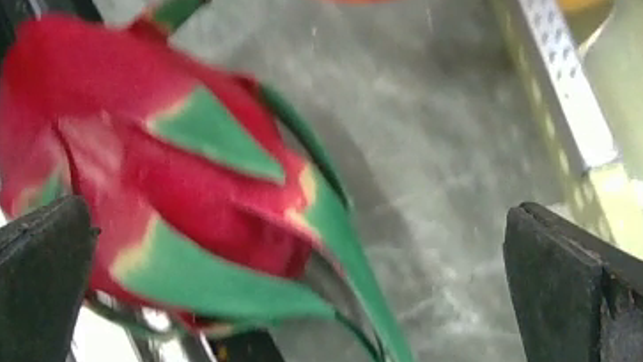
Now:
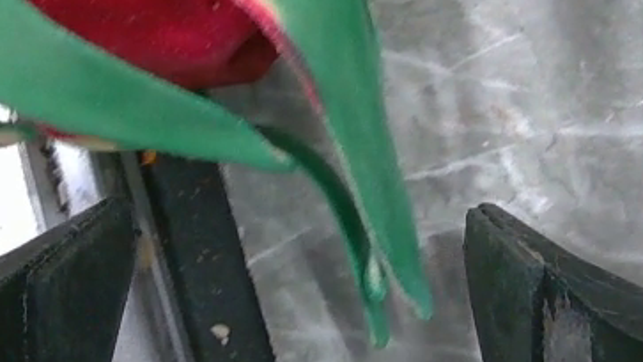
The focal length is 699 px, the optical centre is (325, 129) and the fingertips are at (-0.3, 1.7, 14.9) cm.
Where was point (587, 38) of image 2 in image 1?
[472, 214]
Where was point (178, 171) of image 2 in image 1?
[244, 357]
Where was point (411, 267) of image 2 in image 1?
[411, 360]
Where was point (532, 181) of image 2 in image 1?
[466, 304]
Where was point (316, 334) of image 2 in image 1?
out of view
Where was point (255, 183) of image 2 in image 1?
[300, 347]
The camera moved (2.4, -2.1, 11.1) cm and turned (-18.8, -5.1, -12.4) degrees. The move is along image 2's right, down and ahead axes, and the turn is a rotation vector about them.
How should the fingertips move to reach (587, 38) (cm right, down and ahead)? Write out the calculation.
Same point in image 1: (472, 214)
Lens distortion: small
Corrected for the turn = (472, 214) rotated by (18.8, 5.1, 12.4) degrees = (542, 21)
Parallax in x = 542 - 587 = -45 px
Pixels from centre = 542 - 325 = 217 px
Depth = (focal length × move right - pixels from centre × move ahead) / parallax = (699 × 2.4 - 217 × 11.1) / (-45) = (1677.6 - 2408.7) / (-45) = -731.1 / (-45) = 16.2 cm
Right of the camera = (x - centre x) × depth / focal length = (587 - 325) × 16.2 / 699 = 6.1 cm
Down from the camera = (y - centre y) × depth / focal length = (38 - 129) × 16.2 / 699 = -2.1 cm
From the fingertips = (right, down, depth) - fingertips = (6.1, -2.1, 16.2) - (-0.3, 1.7, 14.9) = (6.4, -3.8, 1.3) cm
Between the fingers? no
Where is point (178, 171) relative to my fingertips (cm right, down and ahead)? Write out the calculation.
Same point in image 1: (244, 357)
Lens distortion: small
Corrected for the turn = (244, 357) rotated by (18.8, 5.1, 12.4) degrees = (289, 106)
Parallax in x = 289 - 178 = 111 px
Pixels from centre = 289 - 325 = -36 px
Depth = (focal length × move right - pixels from centre × move ahead) / parallax = (699 × 2.4 - (-36) × 11.1) / 111 = (1677.6 - (-399.6)) / 111 = 2077.2 / 111 = 18.7 cm
Right of the camera = (x - centre x) × depth / focal length = (178 - 325) × 18.7 / 699 = -3.9 cm
Down from the camera = (y - centre y) × depth / focal length = (171 - 129) × 18.7 / 699 = 1.1 cm
From the fingertips = (right, down, depth) - fingertips = (-3.9, 1.1, 18.7) - (-0.3, 1.7, 14.9) = (-3.6, -0.6, 3.8) cm
Between the fingers? no
